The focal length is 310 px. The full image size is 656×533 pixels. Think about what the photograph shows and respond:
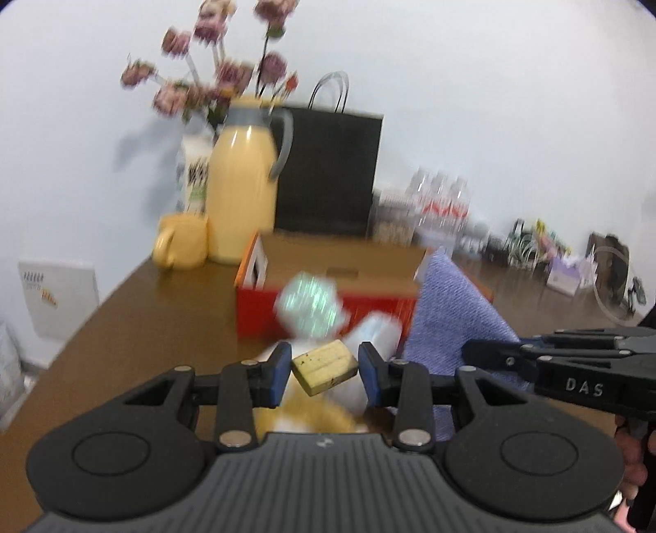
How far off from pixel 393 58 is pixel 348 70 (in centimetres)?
13.6

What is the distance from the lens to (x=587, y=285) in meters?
0.76

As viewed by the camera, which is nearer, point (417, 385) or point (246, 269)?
point (417, 385)

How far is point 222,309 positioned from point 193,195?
12.18 inches

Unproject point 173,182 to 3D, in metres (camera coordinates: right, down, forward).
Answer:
(-0.410, -0.246, 0.725)

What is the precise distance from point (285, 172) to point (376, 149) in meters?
0.21

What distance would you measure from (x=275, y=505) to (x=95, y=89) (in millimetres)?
1030

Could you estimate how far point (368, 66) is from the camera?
0.67 meters

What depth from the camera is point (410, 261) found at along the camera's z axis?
1.882ft

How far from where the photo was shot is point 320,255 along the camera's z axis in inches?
21.49

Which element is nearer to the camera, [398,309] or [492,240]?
[398,309]

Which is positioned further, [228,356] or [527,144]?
[527,144]

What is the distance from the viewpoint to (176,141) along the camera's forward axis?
2.253 feet

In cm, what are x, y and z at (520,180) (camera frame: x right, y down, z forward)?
(64.5, -30.9, 83.3)

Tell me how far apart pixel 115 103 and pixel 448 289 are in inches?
36.69

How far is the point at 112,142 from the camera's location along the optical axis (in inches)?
25.68

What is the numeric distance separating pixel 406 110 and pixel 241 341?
72.4 centimetres

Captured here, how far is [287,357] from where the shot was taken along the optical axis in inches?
4.91

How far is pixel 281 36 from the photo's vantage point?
0.42 metres

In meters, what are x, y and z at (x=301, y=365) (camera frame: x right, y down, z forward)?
(-0.011, 0.042, 0.138)

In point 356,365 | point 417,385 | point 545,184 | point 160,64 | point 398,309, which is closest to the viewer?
point 417,385

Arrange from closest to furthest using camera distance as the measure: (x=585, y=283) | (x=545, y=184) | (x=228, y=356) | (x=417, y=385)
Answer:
1. (x=417, y=385)
2. (x=228, y=356)
3. (x=585, y=283)
4. (x=545, y=184)

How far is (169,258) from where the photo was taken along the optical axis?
0.49 metres
